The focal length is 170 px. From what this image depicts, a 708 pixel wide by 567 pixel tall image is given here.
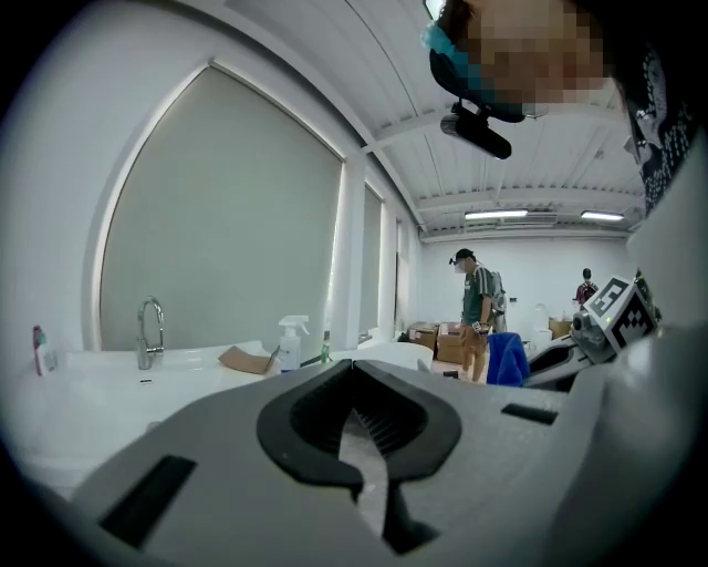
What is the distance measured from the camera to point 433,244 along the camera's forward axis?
3637mm

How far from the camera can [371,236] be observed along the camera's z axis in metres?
2.088

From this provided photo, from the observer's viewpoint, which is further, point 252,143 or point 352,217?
point 352,217

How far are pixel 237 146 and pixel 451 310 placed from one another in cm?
412.5

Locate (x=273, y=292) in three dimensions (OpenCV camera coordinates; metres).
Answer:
(-0.497, 0.067, 0.995)

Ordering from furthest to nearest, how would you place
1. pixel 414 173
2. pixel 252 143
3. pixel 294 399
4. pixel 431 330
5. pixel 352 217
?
pixel 431 330 → pixel 414 173 → pixel 352 217 → pixel 252 143 → pixel 294 399

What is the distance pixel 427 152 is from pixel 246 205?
219.9 centimetres

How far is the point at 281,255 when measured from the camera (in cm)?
103.1

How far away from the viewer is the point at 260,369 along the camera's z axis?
55.3cm

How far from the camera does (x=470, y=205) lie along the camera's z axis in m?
2.458

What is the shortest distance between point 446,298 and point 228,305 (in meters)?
3.819

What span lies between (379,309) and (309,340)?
52.69 inches

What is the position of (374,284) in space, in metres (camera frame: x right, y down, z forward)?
(0.290, 0.023, 2.214)

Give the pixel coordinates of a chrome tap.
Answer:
[148, 331]

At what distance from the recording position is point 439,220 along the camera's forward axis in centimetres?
328.7

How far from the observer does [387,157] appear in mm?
1820

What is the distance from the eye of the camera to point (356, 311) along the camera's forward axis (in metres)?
1.541

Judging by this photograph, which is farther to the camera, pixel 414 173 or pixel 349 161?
pixel 414 173
